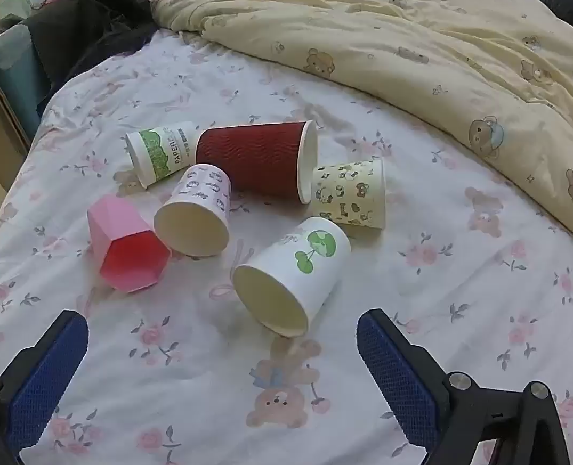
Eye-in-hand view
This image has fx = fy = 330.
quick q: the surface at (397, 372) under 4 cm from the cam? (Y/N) N
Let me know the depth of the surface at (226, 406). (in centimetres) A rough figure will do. About 22 cm from the camera.
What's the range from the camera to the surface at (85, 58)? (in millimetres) 689 mm from the camera.
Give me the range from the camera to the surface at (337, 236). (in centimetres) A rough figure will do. It's about 26 cm away.
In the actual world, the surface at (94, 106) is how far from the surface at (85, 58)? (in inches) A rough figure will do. ~15 in
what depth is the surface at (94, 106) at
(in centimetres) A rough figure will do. It's roughly 50 cm from the lens.
